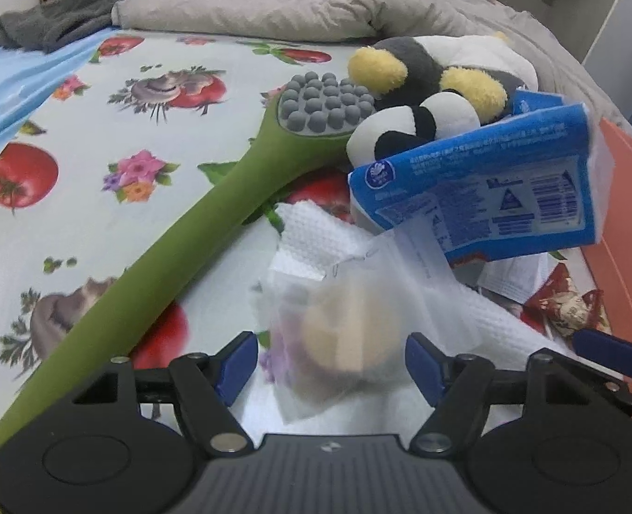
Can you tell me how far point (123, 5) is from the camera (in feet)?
1.292

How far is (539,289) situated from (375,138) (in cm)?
17.0

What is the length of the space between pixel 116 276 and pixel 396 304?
163 millimetres

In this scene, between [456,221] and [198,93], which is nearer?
[456,221]

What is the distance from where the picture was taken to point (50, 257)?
178 millimetres

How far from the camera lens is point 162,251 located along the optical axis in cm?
17.3

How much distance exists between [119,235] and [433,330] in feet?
0.659

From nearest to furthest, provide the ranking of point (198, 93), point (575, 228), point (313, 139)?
point (575, 228) < point (313, 139) < point (198, 93)

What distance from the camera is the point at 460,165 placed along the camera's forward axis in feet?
0.519

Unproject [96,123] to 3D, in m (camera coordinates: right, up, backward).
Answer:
(-0.203, 0.121, -0.256)

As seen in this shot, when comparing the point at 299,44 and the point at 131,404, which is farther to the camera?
the point at 299,44

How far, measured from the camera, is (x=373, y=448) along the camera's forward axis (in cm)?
5.8

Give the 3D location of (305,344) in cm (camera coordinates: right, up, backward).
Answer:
(-0.6, -4.4, -17.3)

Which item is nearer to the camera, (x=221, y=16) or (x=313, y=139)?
(x=313, y=139)

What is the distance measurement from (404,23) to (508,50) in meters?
0.175

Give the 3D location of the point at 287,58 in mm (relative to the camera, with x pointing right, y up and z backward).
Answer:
(-37, 242, -376)

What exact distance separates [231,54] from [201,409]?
1.316 ft

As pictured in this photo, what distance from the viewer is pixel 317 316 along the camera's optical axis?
0.174 m

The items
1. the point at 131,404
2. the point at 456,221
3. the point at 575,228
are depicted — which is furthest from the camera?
the point at 456,221

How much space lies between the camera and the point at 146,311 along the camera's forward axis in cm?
16.1

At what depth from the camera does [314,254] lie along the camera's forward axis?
0.211 meters

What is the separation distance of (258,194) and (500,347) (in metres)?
0.173

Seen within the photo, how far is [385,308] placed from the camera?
0.175m
